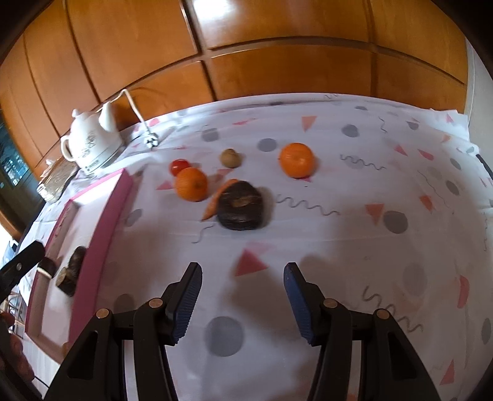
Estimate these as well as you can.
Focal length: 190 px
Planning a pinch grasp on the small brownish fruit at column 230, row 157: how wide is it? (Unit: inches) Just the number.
1.2
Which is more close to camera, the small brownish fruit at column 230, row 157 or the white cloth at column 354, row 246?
white cloth
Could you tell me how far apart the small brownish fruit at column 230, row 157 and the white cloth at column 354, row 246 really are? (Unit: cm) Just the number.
17.8
